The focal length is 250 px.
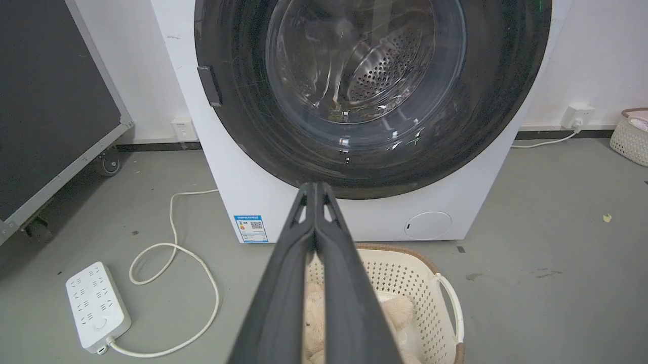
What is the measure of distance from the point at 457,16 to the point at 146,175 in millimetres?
1174

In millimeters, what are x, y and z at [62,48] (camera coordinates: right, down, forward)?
(-840, -418, 749)

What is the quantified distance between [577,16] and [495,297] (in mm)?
961

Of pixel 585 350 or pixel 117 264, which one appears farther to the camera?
pixel 117 264

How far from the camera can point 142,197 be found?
3.002ft

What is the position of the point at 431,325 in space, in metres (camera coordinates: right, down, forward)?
(0.202, 0.275, 0.451)

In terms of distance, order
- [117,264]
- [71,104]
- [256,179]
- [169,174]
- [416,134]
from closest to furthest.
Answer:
[416,134] → [256,179] → [117,264] → [71,104] → [169,174]

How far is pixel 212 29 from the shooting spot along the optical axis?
33.4 centimetres

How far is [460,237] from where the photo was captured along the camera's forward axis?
65.3 cm

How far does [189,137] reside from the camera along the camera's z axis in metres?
1.096

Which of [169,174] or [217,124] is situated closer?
[217,124]

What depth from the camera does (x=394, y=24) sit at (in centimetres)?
38.0

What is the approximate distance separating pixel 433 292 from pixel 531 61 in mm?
405

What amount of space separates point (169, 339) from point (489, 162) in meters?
0.776

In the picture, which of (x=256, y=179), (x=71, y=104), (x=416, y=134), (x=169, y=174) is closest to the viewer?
(x=416, y=134)

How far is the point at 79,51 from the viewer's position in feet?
2.656

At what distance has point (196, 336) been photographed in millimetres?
526

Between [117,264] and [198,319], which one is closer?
[198,319]

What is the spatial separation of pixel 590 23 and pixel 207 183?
1.477 m

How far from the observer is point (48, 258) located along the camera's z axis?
71.9cm

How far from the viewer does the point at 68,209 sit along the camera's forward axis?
89.4 cm

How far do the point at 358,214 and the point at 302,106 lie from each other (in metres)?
0.287

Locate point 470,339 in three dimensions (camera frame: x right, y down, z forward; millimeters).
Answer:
(307, 337, 498)
